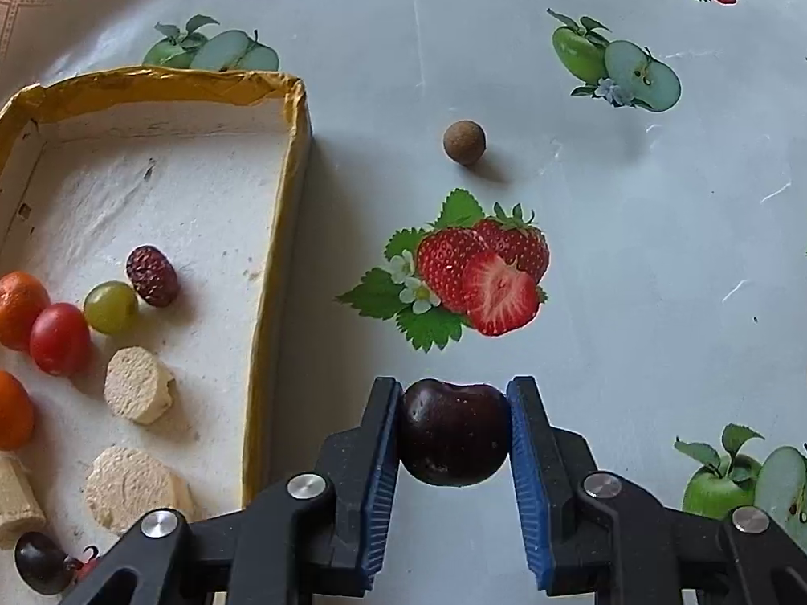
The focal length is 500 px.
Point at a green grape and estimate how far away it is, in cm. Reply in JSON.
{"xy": [113, 301], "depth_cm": 17.4}
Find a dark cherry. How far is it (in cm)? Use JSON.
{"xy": [457, 428], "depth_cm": 10.5}
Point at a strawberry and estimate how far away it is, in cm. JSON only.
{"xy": [501, 298], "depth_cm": 21.6}
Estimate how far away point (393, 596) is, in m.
0.151
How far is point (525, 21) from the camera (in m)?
0.285
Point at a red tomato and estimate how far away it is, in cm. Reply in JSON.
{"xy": [59, 334], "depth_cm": 15.8}
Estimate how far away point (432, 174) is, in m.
0.242
